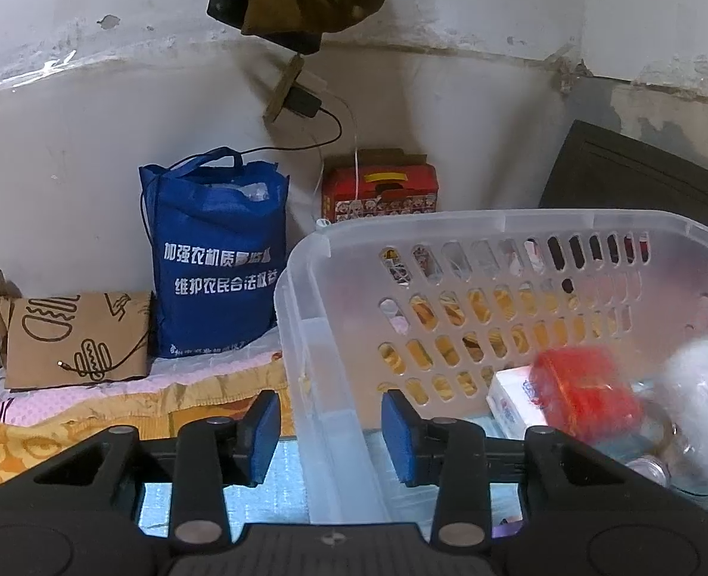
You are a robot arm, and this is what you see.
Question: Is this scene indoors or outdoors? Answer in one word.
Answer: Indoors

Question: What is the depth value of the point @ 687,187?
Answer: 32.2 inches.

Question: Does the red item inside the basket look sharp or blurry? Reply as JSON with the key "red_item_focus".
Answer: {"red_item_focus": "blurry"}

Question: Give me the depth of pixel 62,503.
Answer: 2.3 inches.

Question: How far is pixel 490,145 from the point @ 687,187?
Answer: 20.7 inches.

Question: Find how much deeper pixel 95,226 is than pixel 102,394 in this image.
Answer: 5.3 inches.

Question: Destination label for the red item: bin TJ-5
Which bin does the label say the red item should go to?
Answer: Bin TJ-5

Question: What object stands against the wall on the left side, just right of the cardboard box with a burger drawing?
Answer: A blue bag with white Chinese text

